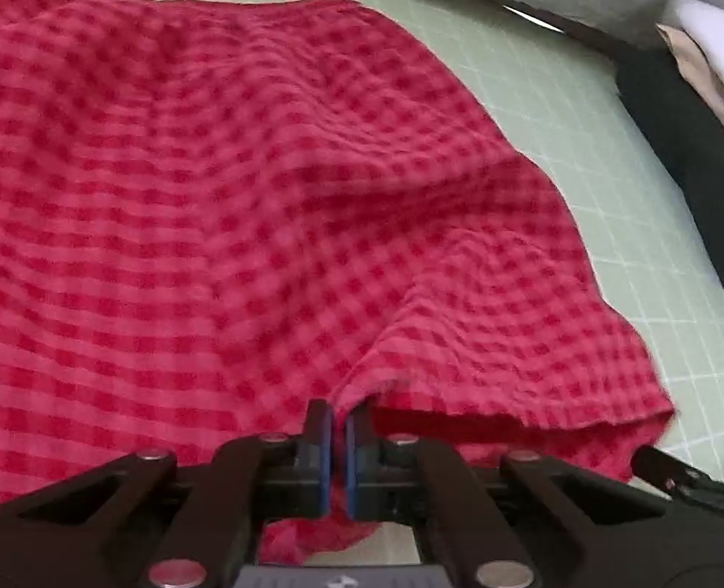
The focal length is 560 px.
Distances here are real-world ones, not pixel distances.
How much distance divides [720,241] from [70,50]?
0.497 m

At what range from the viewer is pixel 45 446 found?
0.469 ft

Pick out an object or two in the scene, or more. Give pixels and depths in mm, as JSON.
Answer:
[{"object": "red gingham shorts", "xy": [163, 219], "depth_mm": 209}, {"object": "green grid mat", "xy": [622, 159], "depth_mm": 482}]

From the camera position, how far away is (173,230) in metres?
0.208

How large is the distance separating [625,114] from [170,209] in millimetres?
525

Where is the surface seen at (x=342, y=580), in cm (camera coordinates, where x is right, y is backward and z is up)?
(-0.2, -6.1, -3.5)

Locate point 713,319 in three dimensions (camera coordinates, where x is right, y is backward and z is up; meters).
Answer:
(0.304, -0.410, -0.023)

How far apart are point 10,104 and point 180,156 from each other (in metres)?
0.078

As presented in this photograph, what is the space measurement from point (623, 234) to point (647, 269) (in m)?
0.034

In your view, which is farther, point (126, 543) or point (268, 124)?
point (268, 124)

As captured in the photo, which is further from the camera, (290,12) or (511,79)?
(511,79)

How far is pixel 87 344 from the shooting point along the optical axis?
17.1 cm

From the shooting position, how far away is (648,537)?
0.212ft

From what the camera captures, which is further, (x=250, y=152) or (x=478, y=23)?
(x=478, y=23)

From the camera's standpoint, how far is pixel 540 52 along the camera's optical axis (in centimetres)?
53.8

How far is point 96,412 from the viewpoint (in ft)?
0.512

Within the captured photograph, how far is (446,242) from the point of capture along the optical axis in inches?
10.05

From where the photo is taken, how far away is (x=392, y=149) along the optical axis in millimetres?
249
